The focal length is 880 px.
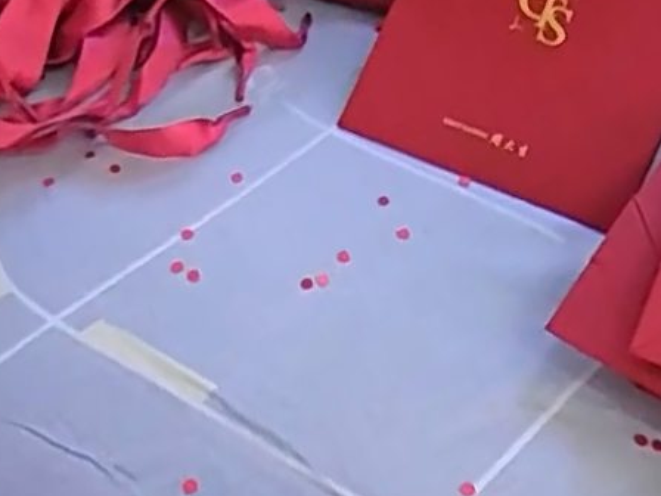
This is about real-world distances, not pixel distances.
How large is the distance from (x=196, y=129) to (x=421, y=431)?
6.74 inches

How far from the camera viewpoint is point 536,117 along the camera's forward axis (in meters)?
0.408

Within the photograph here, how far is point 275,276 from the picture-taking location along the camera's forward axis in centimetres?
37.0

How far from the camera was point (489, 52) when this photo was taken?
41.7 cm

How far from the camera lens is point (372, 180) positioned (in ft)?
1.327

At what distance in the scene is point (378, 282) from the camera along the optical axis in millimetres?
371

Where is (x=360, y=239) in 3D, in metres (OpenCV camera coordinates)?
(0.013, -0.004, 0.384)

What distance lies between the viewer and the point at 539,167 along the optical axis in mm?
406

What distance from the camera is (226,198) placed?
0.395 m

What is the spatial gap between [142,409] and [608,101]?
0.803ft

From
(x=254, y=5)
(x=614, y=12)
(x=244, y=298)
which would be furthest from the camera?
(x=254, y=5)

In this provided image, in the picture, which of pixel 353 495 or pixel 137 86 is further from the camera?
pixel 137 86

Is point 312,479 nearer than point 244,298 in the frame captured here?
Yes

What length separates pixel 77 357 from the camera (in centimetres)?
34.2

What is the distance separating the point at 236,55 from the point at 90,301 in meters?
0.159

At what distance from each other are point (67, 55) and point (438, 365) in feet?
0.782

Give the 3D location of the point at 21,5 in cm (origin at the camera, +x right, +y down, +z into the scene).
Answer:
(-14.5, -11.4, 40.7)

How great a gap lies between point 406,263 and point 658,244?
102 millimetres

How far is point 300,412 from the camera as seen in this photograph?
0.333 meters

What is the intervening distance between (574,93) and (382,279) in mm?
128

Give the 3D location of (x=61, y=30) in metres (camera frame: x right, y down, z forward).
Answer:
(-0.135, -0.109, 0.436)

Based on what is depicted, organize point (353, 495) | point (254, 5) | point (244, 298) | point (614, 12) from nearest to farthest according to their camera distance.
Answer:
point (353, 495) → point (244, 298) → point (614, 12) → point (254, 5)
